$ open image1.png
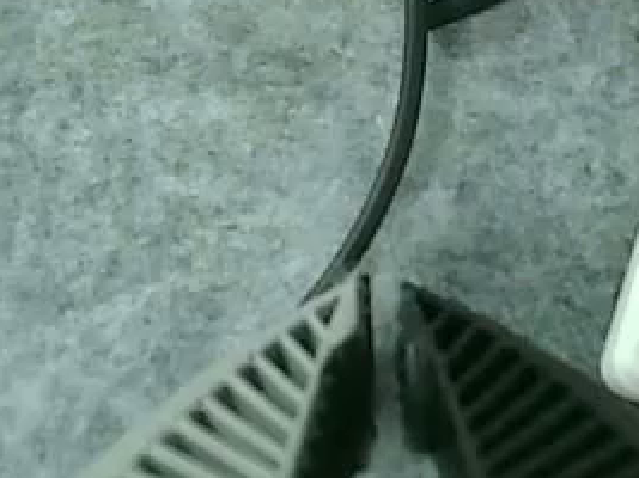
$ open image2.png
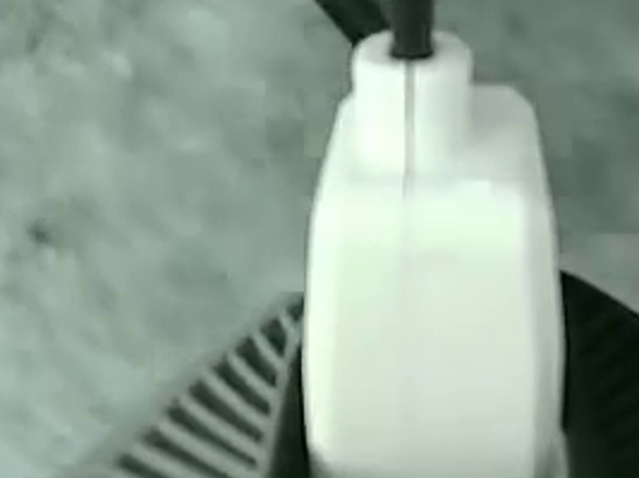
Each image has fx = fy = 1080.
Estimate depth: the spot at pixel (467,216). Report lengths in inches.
The camera's distance to the spot at pixel (467,216) comes out to 4.0 in.

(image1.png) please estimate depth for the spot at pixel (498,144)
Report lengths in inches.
The range from the camera to the spot at pixel (498,144) is 6.1 in.

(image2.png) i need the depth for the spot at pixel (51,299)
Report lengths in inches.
The spot at pixel (51,299) is at a depth of 5.9 in.

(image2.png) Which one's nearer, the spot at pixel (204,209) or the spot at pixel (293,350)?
From the camera's viewpoint, the closer of the spot at pixel (204,209) and the spot at pixel (293,350) is the spot at pixel (293,350).

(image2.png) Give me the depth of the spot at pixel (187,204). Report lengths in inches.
Relative to the camera, the spot at pixel (187,204) sits at a depth of 5.6 in.

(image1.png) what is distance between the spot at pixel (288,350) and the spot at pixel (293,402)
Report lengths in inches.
The spot at pixel (288,350) and the spot at pixel (293,402) are 0.3 in apart.

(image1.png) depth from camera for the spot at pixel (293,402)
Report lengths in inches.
The camera sees the spot at pixel (293,402) at a depth of 4.2 in.

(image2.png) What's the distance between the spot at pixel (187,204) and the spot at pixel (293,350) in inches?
Taking depth into account, the spot at pixel (187,204) and the spot at pixel (293,350) are 1.4 in apart.

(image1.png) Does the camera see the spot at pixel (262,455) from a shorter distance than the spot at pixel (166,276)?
yes

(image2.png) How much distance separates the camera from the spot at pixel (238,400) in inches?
The camera sees the spot at pixel (238,400) at a depth of 4.1 in.

